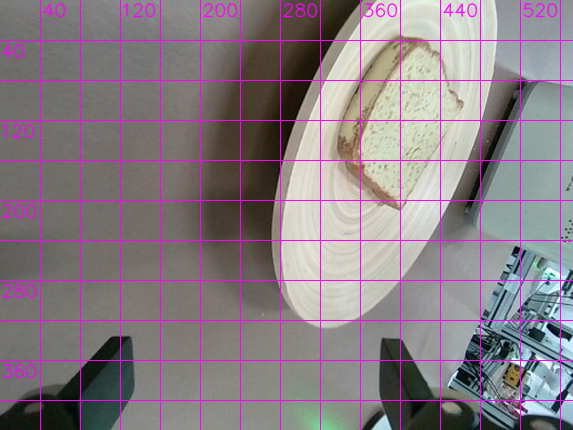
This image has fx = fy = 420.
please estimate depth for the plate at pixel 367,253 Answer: The estimated depth of the plate at pixel 367,253 from the camera is 15.6 in.
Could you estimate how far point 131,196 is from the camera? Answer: The photo places point 131,196 at a depth of 8.3 in.
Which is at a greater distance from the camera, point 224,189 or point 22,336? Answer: Given point 224,189 and point 22,336, the farther one from the lens is point 224,189.
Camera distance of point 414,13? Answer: The camera is separated from point 414,13 by 11.2 in.
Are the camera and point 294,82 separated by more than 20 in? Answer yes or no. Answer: No
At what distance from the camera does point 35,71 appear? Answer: Relative to the camera, point 35,71 sits at a depth of 6.2 in.
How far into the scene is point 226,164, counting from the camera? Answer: As far as I can tell, point 226,164 is 9.9 in from the camera.
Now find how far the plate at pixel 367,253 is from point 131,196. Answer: The actual distance between point 131,196 and the plate at pixel 367,253 is close to 9.7 in.
